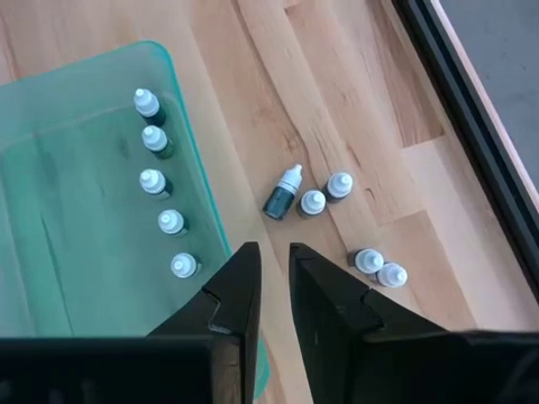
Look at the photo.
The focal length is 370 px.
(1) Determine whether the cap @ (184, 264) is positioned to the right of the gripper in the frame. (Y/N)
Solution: N
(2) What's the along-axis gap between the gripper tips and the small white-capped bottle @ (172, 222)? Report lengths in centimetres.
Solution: 14.6 cm more.
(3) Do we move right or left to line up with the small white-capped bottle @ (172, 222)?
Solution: I'm going with left.
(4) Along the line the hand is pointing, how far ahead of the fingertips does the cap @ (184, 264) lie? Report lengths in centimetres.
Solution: Estimated 13.0 cm.
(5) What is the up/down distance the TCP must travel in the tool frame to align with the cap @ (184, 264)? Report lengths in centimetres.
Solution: Move 7.8 cm down.
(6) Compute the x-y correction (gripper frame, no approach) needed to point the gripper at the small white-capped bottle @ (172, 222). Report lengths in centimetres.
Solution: Go 6.4 cm left and 5.3 cm down.
